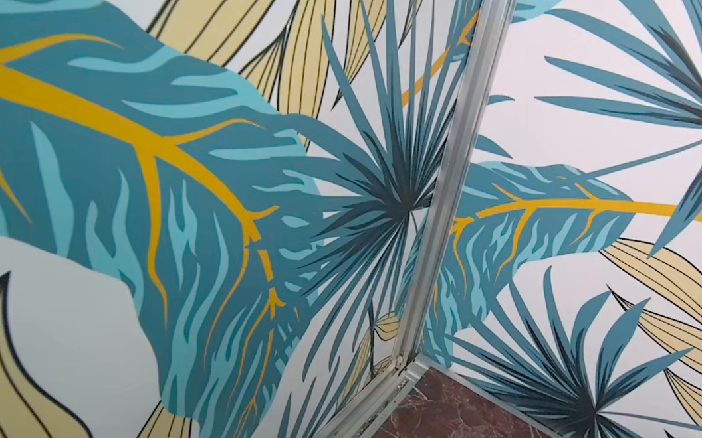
Prompt: Compute the depth of the spot at (667, 318) in camera coordinates. (Unit: cm) A rough figure will do. Say it as you would aloud.
Response: Fifty-three centimetres.

Prompt: Tell me the distance from the viewpoint to the spot at (622, 371). (Unit: cm) A rough figure will do. Say it as you would aloud.
Response: Fifty-seven centimetres.

Prompt: Given the spot at (104, 162) and the spot at (520, 87), return the one closer to the camera.
Response: The spot at (104, 162).

Prompt: dist the spot at (622, 371) to the spot at (104, 162)? (Unit: cm) A rough figure will do. Say it as you would aloud.
Response: Sixty-five centimetres.

Prompt: I want to know how far the spot at (26, 283) is from the camera. (Unit: cm) A rough figure will do. Say it as you would aloud.
Response: Twenty-five centimetres.

